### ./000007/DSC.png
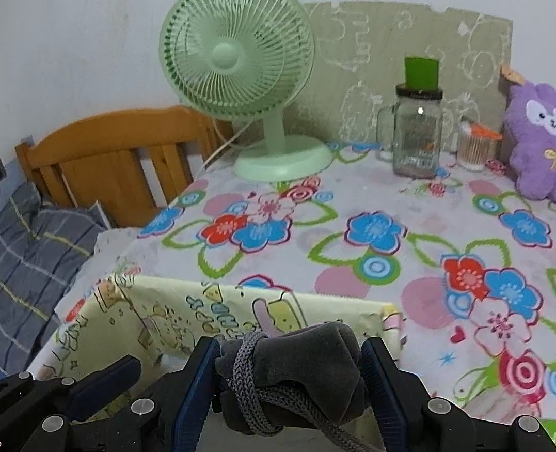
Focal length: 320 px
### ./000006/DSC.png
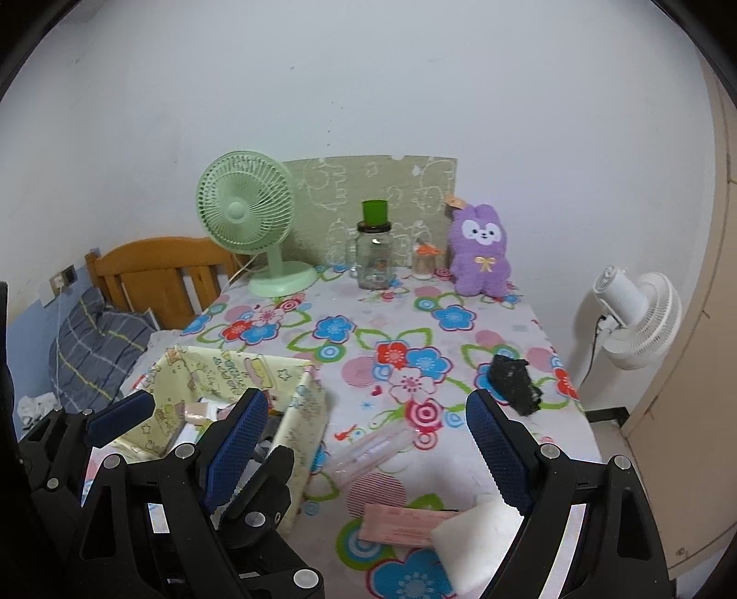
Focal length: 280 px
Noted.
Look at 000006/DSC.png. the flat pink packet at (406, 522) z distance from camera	20.8 cm
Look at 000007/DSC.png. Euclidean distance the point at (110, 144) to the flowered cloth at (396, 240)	77.5 cm
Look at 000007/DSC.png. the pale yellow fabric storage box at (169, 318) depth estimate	20.7 cm
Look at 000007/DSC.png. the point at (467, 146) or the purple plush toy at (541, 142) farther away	The point at (467, 146)
